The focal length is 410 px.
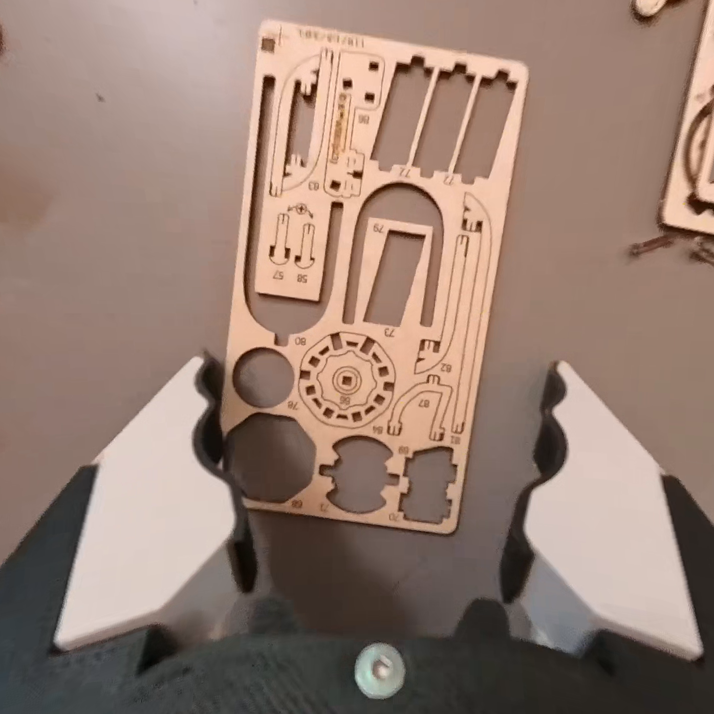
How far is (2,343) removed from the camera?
0.156 m

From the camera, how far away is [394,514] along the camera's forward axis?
14.8 centimetres

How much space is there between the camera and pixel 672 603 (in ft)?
0.181

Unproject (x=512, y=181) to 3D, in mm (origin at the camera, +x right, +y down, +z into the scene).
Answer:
(55, -61, 147)

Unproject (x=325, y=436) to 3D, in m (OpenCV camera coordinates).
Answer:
(-0.011, 0.030, 0.149)

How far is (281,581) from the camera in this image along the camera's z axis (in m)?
0.153

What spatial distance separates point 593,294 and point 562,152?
0.050 m

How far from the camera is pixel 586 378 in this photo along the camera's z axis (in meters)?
0.146

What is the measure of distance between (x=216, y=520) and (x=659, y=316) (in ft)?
0.521

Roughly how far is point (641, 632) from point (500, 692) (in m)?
0.025

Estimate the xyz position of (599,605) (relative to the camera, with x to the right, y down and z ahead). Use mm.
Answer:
(36, 37, 56)

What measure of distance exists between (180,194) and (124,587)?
0.427 ft

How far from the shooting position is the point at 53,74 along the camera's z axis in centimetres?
15.4

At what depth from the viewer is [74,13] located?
0.502 ft

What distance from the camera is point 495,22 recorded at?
146 millimetres

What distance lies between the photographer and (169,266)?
0.502ft
